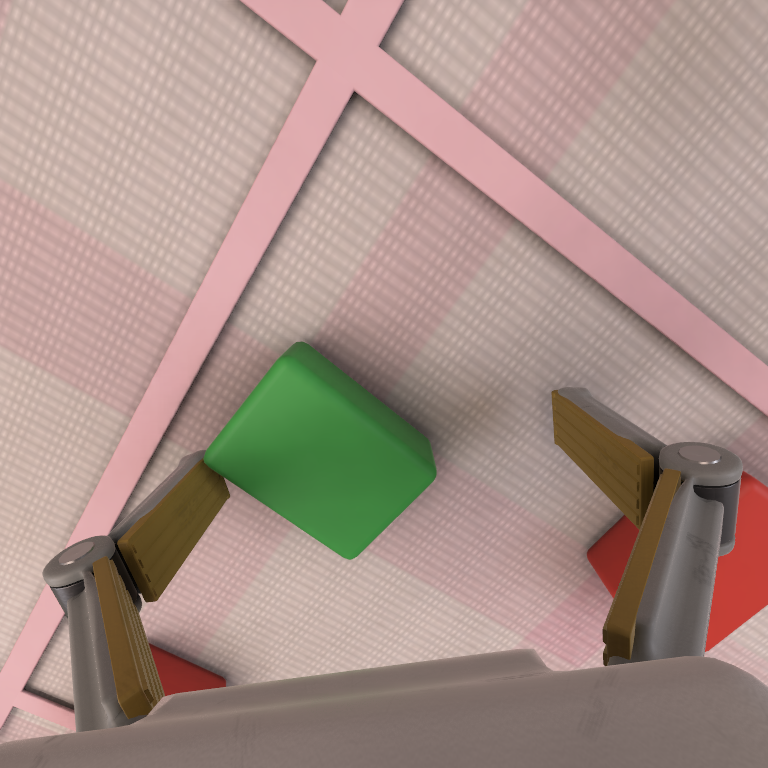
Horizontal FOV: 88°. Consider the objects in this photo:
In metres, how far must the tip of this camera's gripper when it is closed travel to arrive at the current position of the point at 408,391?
0.029

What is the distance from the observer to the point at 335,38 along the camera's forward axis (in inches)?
5.43

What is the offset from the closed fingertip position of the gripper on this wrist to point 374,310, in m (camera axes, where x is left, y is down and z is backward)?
(0.004, -0.058, -0.001)

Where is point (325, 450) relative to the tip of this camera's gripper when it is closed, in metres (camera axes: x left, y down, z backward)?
(0.023, 0.000, 0.016)

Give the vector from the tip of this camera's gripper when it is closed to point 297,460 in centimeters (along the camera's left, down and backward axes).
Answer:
(3.4, 0.4, 1.4)

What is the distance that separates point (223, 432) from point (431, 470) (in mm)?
84

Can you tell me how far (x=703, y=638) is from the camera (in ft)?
0.223

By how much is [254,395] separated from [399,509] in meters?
0.075

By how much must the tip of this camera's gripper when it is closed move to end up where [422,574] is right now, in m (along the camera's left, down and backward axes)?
(-0.022, 0.078, -0.046)

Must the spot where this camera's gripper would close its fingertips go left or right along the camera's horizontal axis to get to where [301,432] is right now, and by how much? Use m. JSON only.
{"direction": "left", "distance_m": 0.032}

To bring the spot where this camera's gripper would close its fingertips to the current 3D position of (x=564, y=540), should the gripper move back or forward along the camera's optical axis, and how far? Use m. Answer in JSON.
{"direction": "forward", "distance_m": 0.038}

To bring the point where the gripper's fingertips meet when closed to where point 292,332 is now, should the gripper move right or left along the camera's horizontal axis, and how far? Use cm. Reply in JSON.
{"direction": "left", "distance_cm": 4.0}

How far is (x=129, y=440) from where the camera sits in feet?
0.615

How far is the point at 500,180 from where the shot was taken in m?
0.151

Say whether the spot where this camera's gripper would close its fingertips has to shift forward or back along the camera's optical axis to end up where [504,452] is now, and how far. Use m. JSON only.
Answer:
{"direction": "forward", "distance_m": 0.022}

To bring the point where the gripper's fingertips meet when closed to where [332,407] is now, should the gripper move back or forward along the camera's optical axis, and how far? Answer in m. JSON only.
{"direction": "back", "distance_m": 0.021}

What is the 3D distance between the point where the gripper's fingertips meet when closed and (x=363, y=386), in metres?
0.029

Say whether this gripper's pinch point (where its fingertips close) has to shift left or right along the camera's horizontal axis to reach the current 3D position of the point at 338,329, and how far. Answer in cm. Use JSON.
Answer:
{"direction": "left", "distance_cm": 2.0}

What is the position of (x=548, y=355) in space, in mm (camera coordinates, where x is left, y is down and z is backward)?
(-74, -13, -177)

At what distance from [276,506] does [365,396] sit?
5.9 centimetres
